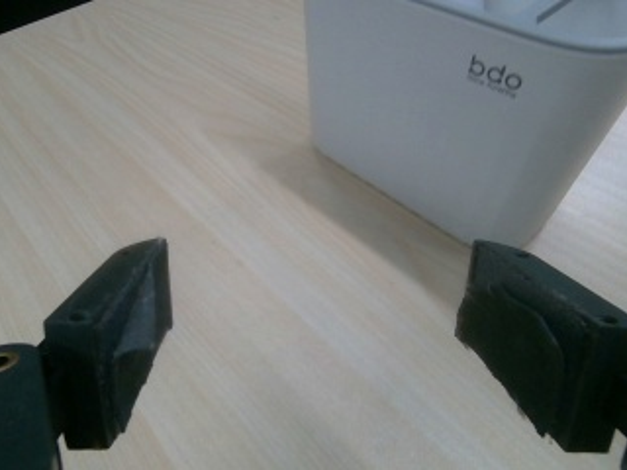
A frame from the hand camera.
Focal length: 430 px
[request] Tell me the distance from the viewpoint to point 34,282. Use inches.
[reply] 8.5in
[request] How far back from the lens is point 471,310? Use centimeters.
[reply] 9.6cm
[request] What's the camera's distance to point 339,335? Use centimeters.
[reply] 19.8cm
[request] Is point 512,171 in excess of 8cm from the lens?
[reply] Yes
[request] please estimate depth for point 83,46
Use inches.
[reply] 14.8in
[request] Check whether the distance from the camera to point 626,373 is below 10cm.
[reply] Yes
